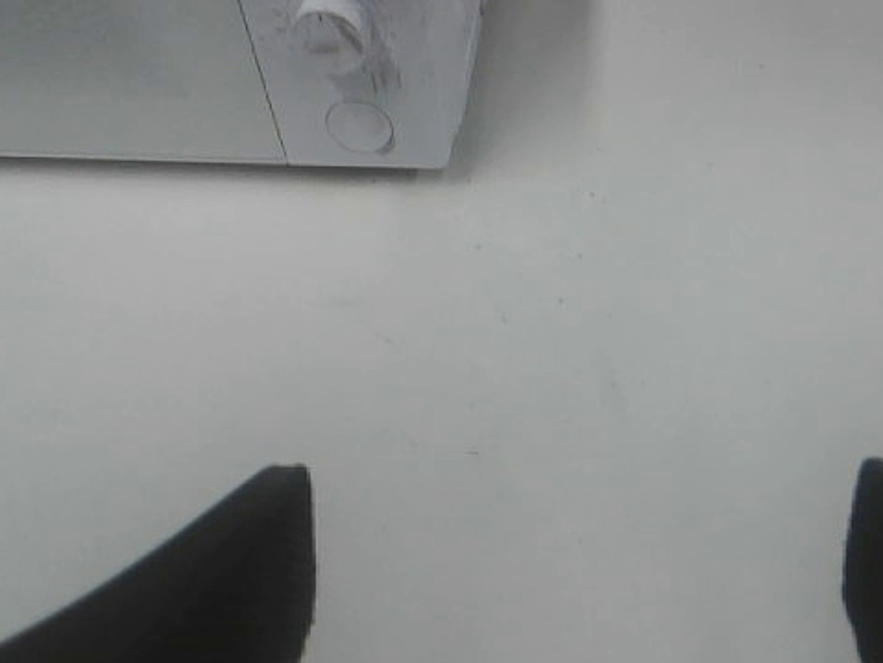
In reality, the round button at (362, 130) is 3.6 centimetres wide.
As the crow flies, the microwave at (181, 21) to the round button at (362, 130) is 10.3 centimetres.
